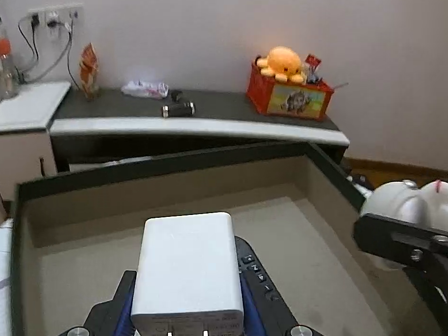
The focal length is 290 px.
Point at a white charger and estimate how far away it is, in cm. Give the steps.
Location: (186, 296)
Edge pixels: (133, 295), (239, 287)
Apparent size = sqrt((239 - 133)^2 + (295 - 287)^2) = 106 px
True size ≈ 3.8 cm
Distance from the camera = focal length * true size / apparent size = 290 * 3.8 / 106 = 10.4 cm
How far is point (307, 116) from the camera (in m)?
1.15
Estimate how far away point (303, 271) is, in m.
0.23
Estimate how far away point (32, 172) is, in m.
1.02
